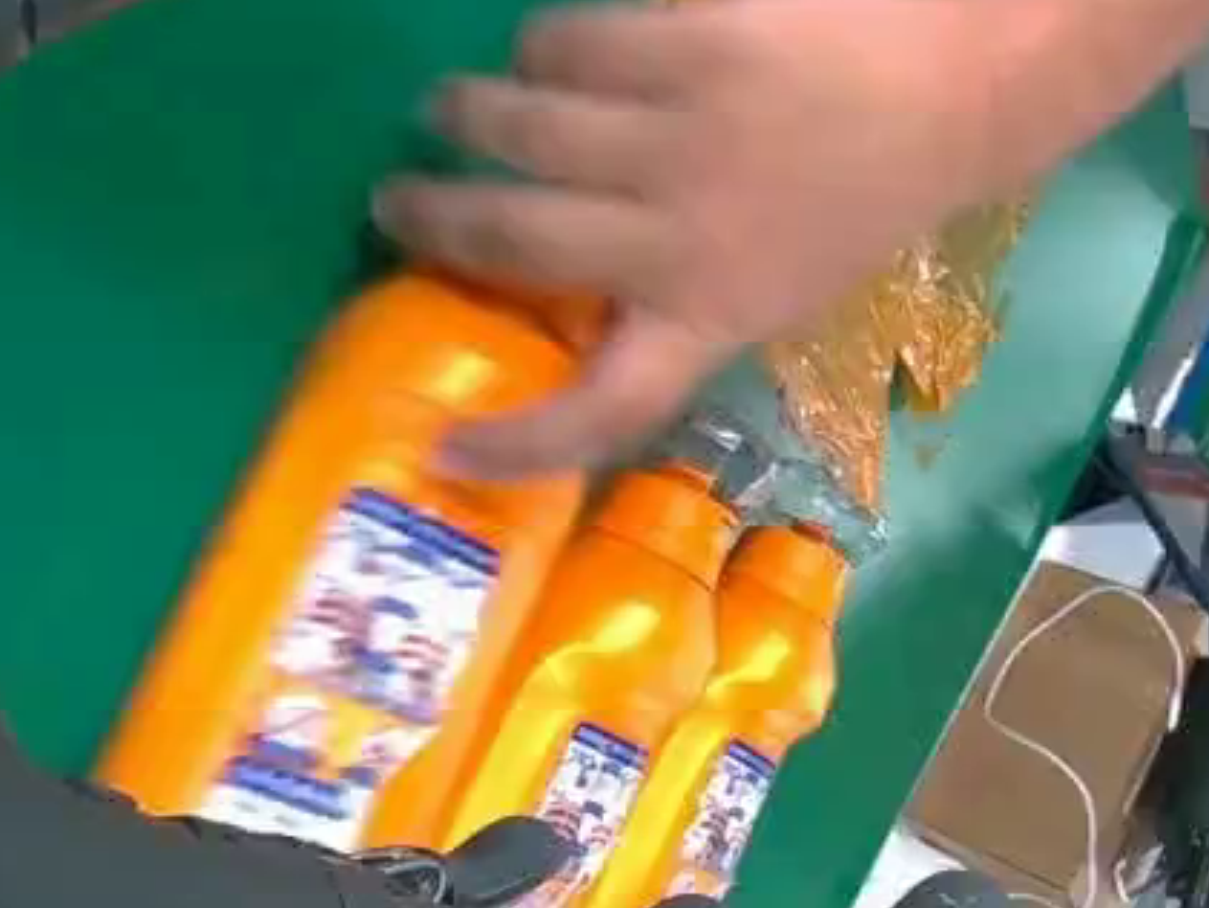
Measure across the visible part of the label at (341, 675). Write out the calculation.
Real span ~ 4.8 cm
Edges: (274, 646), (437, 718)
Span in pixels = sqrt((437 - 274)**2 + (718 - 646)**2) = 178 px
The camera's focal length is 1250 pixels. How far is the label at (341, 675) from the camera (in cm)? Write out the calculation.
Distance from the camera = focal length * real span / span in pixels = 1250 * 4.8 / 178 = 33.7 cm
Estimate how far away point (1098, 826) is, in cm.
80.0
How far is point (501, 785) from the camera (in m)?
0.40
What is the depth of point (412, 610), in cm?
33.5
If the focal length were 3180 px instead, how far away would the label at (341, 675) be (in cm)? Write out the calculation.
Distance from the camera = focal length * real span / span in pixels = 3180 * 4.8 / 178 = 85.8 cm
